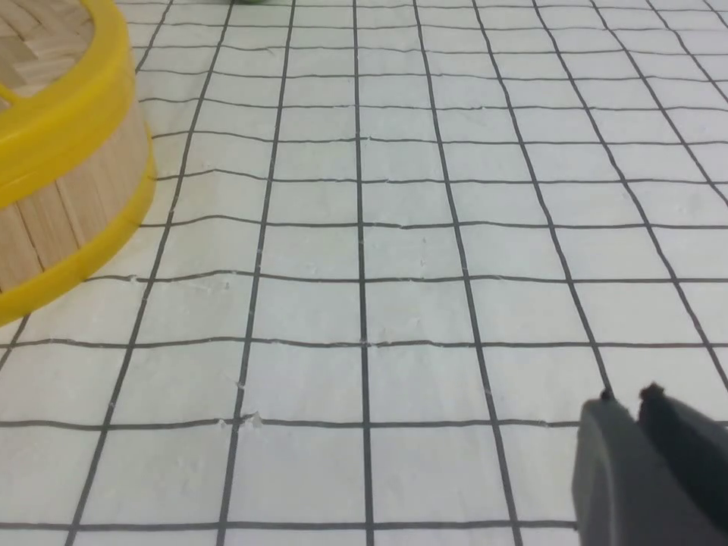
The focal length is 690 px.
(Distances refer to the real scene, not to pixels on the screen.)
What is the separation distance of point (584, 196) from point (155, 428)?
0.794ft

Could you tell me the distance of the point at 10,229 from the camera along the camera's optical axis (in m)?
0.273

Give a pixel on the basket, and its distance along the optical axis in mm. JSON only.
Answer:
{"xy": [14, 227], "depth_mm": 274}

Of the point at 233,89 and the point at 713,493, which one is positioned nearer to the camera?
the point at 713,493

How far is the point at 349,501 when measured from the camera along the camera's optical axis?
232 millimetres

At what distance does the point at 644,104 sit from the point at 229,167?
25.9 centimetres

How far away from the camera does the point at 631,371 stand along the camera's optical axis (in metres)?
0.275

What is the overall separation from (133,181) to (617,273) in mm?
232

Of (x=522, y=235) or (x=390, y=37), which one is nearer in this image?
(x=522, y=235)

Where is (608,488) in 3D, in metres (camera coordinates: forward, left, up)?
(0.085, -0.030, -0.027)

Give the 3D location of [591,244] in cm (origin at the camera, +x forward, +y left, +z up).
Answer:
(33.2, -11.0, 1.4)

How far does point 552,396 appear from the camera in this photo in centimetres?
26.5

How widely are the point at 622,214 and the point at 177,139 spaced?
0.248m

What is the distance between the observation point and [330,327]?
0.292 metres

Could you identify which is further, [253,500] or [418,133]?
[418,133]

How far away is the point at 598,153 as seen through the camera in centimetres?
39.1

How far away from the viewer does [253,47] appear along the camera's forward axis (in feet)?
1.611

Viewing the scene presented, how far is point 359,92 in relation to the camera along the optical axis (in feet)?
1.456
